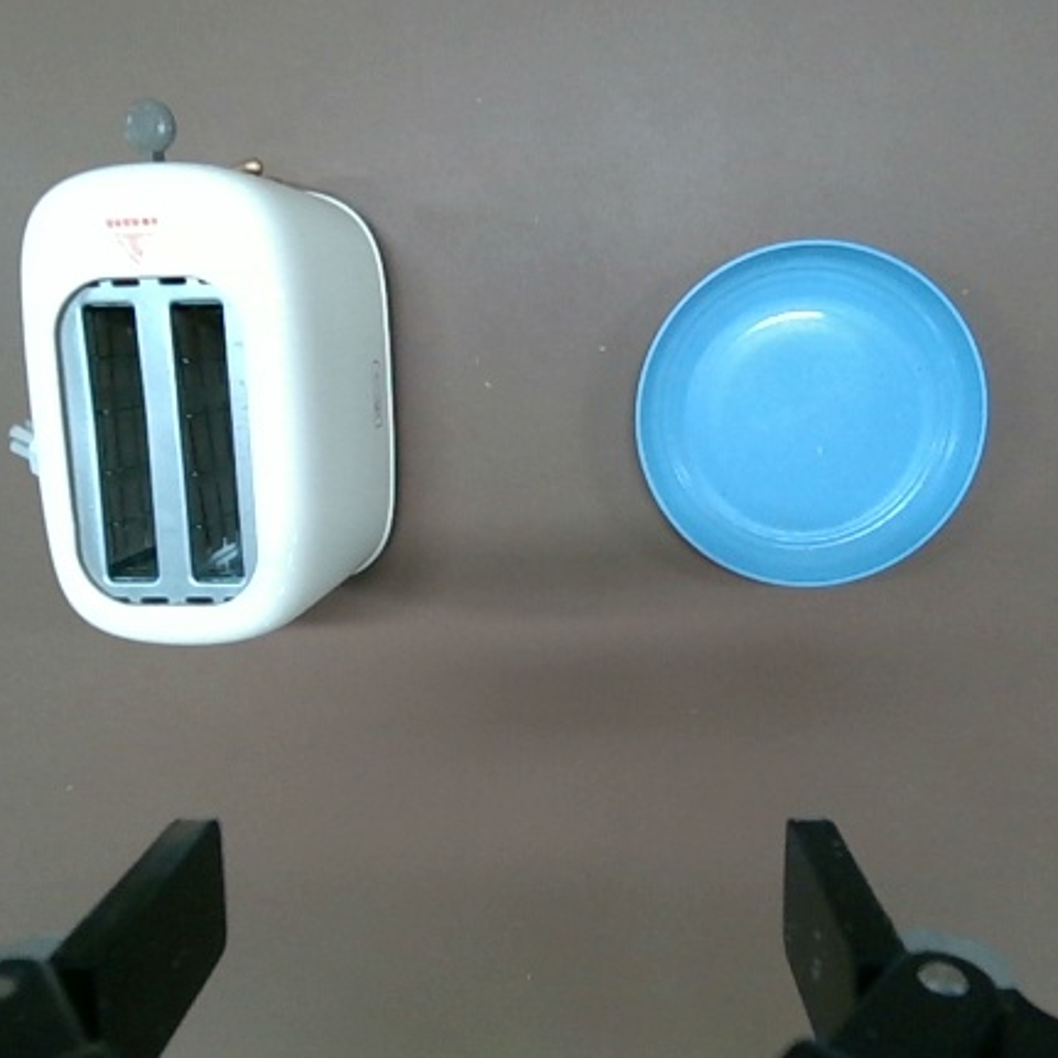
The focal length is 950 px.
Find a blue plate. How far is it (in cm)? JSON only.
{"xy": [813, 381], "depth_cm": 55.7}
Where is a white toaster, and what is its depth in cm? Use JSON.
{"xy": [202, 303], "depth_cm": 42.5}
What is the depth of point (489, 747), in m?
0.618
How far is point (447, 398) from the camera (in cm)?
58.3
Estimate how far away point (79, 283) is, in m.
0.422
